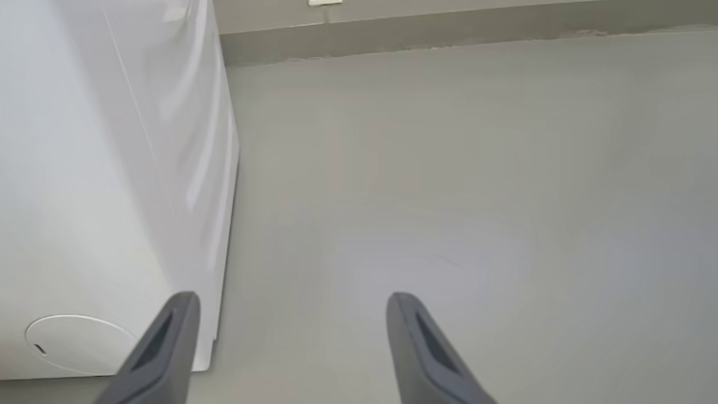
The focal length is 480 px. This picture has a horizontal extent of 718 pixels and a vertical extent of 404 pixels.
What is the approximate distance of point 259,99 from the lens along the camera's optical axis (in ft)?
2.828

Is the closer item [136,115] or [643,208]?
[136,115]

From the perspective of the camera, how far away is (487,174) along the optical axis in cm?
69.0

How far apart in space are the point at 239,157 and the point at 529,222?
39.5 cm

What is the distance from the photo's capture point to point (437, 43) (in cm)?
95.7

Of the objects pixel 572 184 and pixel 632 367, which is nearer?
pixel 632 367

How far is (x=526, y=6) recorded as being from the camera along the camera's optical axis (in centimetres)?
95.1

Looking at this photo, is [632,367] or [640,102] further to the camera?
[640,102]

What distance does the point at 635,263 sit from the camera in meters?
0.570

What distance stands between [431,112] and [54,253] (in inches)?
24.76

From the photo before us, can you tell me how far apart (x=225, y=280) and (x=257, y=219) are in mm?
107

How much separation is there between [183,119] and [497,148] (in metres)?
0.484

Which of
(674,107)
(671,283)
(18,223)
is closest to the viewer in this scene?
(18,223)

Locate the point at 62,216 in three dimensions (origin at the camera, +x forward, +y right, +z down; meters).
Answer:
(0.283, -0.192, 0.009)

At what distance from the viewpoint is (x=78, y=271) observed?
1.044 feet

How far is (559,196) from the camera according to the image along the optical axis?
65.4 centimetres

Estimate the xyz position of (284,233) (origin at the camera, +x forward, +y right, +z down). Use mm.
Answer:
(601, -95, 40)

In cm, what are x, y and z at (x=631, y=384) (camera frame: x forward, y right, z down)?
(46.0, 24.1, 16.4)

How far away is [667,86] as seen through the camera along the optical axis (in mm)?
857

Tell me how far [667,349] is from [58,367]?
22.67 inches

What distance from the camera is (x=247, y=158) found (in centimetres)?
72.0

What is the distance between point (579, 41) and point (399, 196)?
57.5 centimetres

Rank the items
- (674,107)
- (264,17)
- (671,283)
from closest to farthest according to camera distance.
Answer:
(671,283), (674,107), (264,17)
